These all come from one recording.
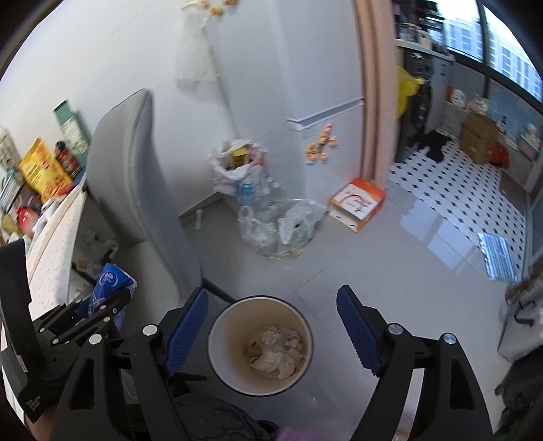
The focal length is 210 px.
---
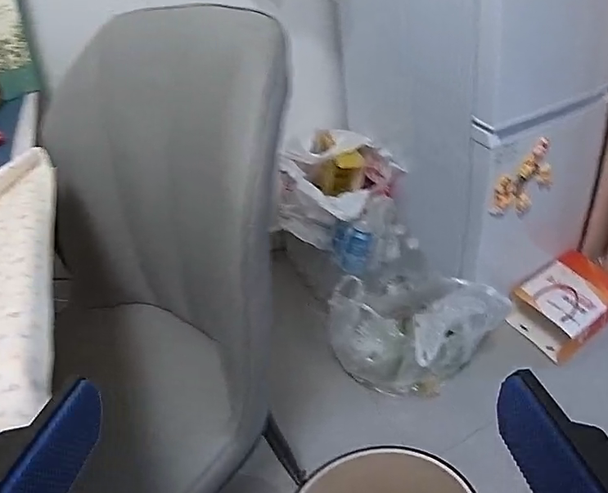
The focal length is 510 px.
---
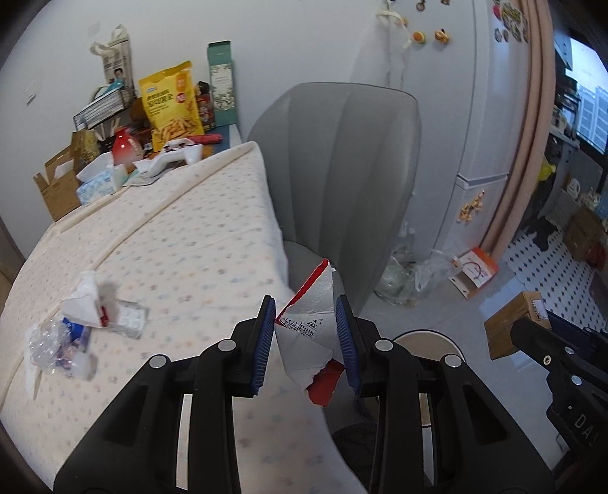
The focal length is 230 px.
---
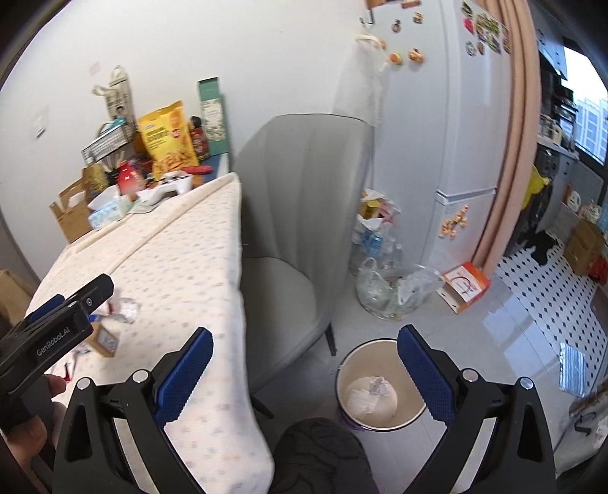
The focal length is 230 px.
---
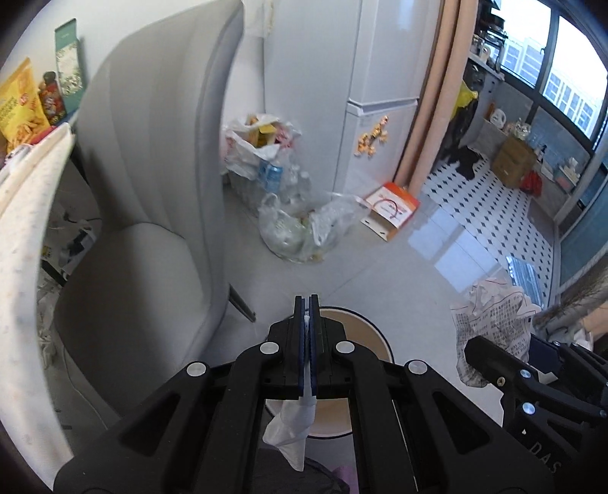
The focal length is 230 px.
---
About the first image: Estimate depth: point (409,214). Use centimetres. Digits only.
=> 101.8
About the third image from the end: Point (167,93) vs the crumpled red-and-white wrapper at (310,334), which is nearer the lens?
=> crumpled red-and-white wrapper at (310,334)
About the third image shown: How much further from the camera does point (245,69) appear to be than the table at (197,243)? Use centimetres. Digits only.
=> 44.7
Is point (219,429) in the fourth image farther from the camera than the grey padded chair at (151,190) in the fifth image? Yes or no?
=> No
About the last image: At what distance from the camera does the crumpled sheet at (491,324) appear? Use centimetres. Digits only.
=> 9.4
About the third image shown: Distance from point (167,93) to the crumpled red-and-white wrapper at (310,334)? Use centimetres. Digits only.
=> 81.6
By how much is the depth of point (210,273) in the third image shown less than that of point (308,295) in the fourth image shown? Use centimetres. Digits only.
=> 42.5
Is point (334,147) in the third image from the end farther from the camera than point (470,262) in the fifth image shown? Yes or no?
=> No
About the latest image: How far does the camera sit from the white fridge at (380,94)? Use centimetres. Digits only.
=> 62.3
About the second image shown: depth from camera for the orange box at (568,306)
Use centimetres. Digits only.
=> 111.7
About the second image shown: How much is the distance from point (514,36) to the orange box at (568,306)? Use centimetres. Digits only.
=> 68.3
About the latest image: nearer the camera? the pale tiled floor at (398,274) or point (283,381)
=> point (283,381)
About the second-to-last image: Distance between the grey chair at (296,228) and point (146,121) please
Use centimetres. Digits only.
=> 71.7
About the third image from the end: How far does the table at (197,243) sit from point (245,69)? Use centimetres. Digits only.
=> 83.6
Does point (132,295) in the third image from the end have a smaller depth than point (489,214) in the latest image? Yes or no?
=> Yes
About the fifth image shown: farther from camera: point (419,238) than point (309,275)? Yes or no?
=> Yes
